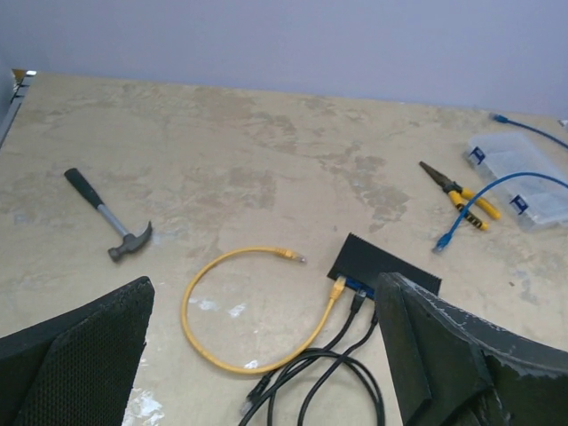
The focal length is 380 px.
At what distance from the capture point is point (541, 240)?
62.4cm

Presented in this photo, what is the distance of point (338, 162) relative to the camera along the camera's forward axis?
654 mm

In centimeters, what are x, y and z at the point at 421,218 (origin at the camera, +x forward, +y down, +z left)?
(60.8, 0.9, -22.1)

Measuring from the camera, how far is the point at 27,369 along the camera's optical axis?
7.1 cm

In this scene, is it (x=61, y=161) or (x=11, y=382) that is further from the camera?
(x=61, y=161)

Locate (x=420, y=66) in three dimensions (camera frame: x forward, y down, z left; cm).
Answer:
(74.9, -29.1, -27.0)

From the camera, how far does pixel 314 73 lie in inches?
29.09

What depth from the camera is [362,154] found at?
679 millimetres

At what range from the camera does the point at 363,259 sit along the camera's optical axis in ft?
1.654

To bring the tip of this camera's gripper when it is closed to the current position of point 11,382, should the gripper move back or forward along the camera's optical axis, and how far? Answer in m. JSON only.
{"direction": "back", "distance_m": 0.081}

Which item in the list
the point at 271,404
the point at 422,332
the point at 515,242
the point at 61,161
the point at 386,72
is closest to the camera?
the point at 422,332

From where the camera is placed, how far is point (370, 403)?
1.379ft

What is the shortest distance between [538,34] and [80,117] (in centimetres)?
84.4

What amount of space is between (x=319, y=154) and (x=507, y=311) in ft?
1.226

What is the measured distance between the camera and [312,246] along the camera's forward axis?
1.767 feet

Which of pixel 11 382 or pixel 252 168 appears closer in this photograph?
pixel 11 382

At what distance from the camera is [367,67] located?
0.739 meters

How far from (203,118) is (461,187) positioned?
46.0 centimetres

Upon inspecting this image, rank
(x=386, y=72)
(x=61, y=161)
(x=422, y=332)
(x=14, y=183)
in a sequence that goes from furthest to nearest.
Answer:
(x=386, y=72), (x=61, y=161), (x=14, y=183), (x=422, y=332)

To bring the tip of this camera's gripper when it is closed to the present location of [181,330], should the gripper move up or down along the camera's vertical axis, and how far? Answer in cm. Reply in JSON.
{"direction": "down", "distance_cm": 10.8}

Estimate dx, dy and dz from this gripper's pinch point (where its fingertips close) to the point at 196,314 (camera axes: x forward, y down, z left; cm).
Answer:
(30.1, 9.4, 9.8)

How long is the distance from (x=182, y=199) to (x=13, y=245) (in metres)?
0.209

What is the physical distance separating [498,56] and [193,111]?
23.90 inches

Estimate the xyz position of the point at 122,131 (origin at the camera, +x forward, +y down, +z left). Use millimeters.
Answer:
(610, -129, 257)

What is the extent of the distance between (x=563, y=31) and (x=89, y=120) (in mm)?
880

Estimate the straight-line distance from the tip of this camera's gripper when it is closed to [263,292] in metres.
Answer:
0.341
